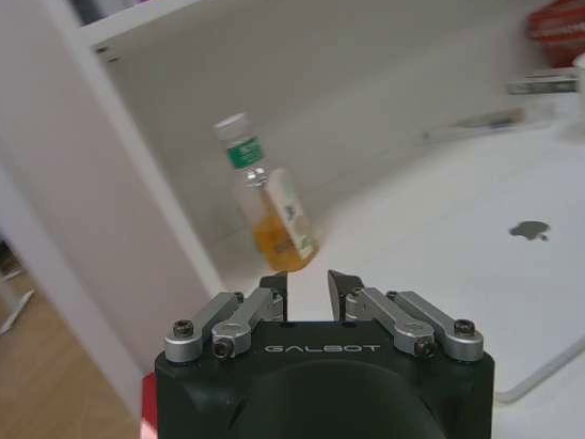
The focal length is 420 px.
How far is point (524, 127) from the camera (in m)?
0.590
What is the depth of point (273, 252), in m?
0.503
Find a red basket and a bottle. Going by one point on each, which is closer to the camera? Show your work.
Red basket: at (565, 35), depth ~ 67.8 cm
Bottle: at (266, 196), depth ~ 47.1 cm
Depths: 47.1 < 67.8
Answer: bottle
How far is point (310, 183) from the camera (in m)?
0.707
